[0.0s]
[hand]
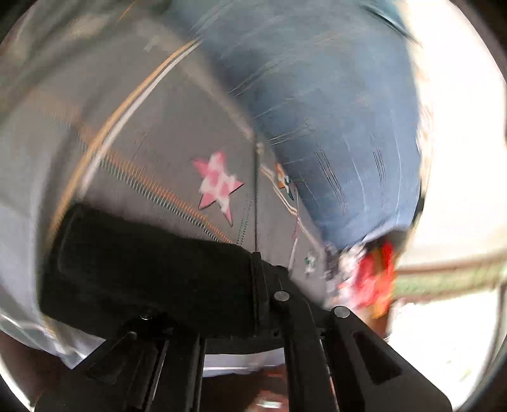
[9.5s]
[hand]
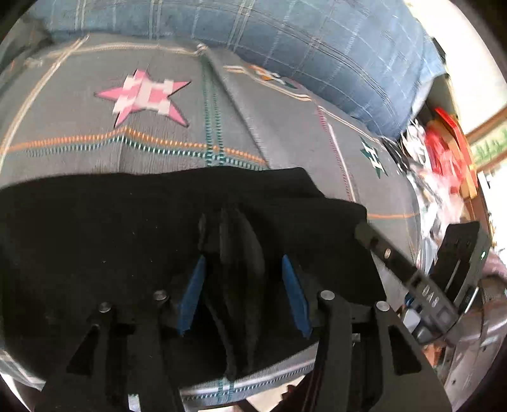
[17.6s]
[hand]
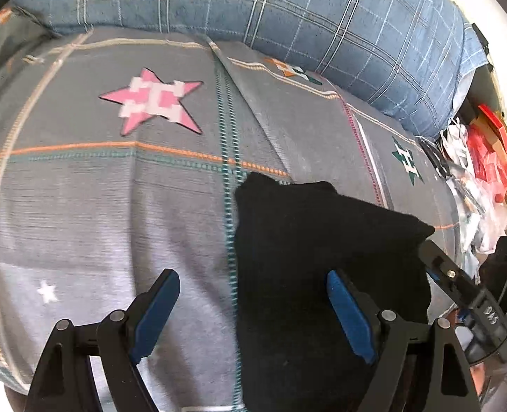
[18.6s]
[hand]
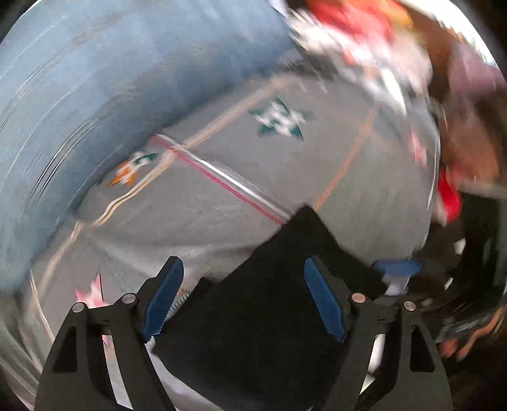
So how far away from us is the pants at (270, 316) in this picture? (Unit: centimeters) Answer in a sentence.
The depth is 16.5 cm.
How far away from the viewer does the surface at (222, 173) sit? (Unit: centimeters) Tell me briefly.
Roughly 25.2 cm from the viewpoint.
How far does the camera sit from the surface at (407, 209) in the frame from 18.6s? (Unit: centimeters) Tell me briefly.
Close to 22.0 cm.
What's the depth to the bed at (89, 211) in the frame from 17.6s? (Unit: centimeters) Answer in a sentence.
It's roughly 11.7 cm from the lens.
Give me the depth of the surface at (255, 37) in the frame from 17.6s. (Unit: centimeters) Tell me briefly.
Roughly 29.1 cm.
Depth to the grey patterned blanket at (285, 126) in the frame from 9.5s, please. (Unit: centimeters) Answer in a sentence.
The grey patterned blanket at (285, 126) in the frame from 9.5s sits about 22.2 cm away.
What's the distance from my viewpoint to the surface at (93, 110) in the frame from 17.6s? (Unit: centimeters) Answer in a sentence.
It's 14.2 cm away.
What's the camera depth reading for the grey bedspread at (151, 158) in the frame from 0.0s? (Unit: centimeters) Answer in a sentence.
I'd say 19.9 cm.
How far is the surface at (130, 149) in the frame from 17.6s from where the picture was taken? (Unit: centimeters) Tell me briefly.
14.3 cm from the camera.
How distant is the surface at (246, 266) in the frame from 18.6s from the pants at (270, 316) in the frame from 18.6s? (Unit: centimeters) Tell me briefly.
5.7 cm
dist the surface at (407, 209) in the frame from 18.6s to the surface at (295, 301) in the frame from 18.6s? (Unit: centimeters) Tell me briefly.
Best guess: 22.3 cm.
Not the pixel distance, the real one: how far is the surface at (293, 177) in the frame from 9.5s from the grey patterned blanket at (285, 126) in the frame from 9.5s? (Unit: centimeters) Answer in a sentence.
I'd say 9.1 cm.
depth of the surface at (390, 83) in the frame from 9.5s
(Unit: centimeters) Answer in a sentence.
The camera is 34.8 cm from the surface at (390, 83) in the frame from 9.5s.
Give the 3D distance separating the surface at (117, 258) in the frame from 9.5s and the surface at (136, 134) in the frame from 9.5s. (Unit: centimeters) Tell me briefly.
About 10.2 cm apart.
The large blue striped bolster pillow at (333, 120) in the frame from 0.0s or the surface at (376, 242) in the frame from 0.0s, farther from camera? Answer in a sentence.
I'd go with the surface at (376, 242) in the frame from 0.0s.
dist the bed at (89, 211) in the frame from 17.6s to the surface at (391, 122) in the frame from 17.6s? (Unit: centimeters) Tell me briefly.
Straight line: 53.9 cm.
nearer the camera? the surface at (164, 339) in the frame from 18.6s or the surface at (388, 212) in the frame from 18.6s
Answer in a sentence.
It's the surface at (164, 339) in the frame from 18.6s.
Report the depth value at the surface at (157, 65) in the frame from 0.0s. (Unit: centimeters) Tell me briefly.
20.4 cm from the camera.
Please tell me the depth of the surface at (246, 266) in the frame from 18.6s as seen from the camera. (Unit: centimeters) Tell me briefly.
Close to 19.5 cm.
